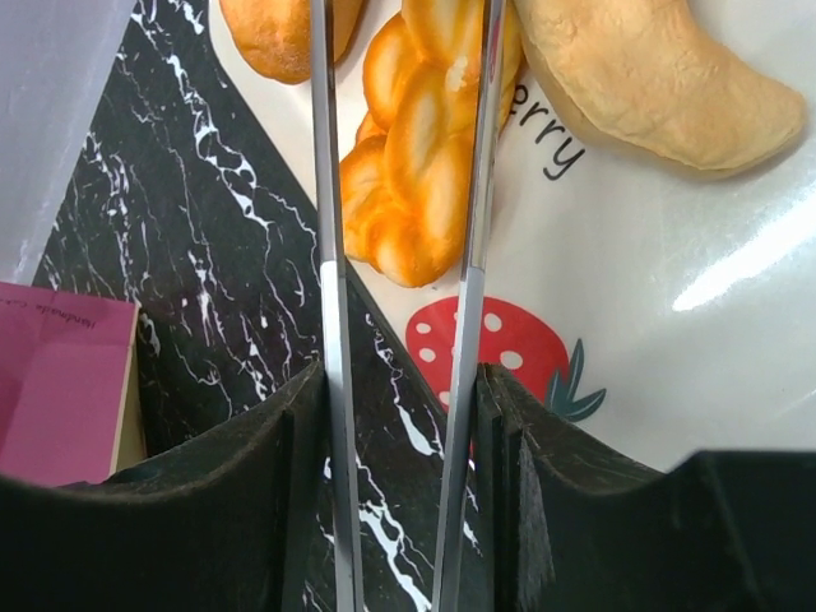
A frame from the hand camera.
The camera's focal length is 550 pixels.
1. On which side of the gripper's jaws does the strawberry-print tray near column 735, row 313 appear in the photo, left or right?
right
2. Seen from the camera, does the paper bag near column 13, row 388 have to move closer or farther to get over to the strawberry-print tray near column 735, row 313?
closer
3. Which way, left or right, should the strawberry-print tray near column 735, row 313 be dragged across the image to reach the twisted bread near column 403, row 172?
left
